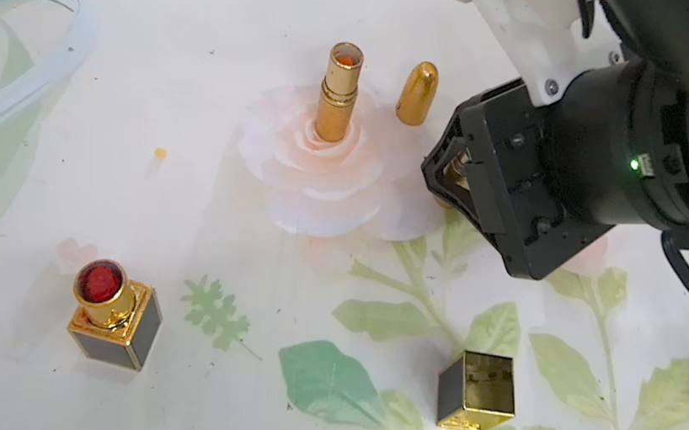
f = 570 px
Operator: Could you figure out which of point (427, 92) and point (524, 182) is farther away?
Robot: Farther: point (427, 92)
Operator: Kindly provide the distance between point (34, 229) and point (524, 182).
Robot: Just about 21.9 cm.
Operator: Depth of point (635, 185) from the viewer?
Robot: Estimated at 17.3 cm.
Operator: what is distance between point (424, 427) and point (635, 185)
Robot: It comes to 14.6 cm.
Operator: Give the depth of point (424, 427) relative to the camera.
Robot: Looks like 26.5 cm.
Operator: What's the depth of point (30, 279) in this frame?
Robot: Its depth is about 26.8 cm.
